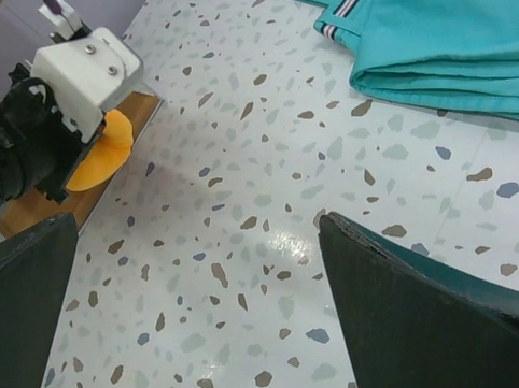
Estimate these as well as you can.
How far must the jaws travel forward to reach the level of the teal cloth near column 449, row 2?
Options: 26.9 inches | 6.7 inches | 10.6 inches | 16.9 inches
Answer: 10.6 inches
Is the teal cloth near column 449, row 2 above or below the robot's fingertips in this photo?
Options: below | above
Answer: above
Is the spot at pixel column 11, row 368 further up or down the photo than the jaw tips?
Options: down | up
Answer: down
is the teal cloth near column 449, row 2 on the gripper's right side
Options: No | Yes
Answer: Yes
